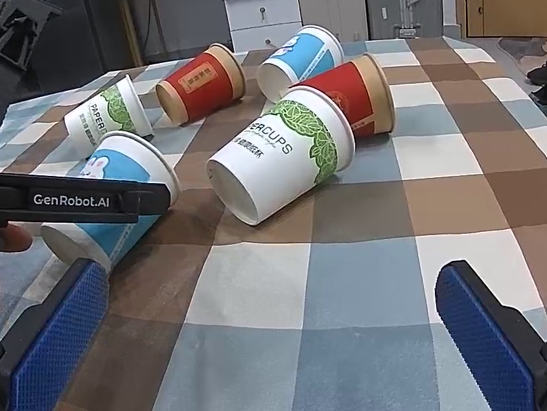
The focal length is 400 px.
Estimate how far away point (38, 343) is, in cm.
6.7
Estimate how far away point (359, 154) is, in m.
0.339
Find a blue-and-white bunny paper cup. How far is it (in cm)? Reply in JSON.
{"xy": [312, 50], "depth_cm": 45.5}
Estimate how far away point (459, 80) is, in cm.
44.8
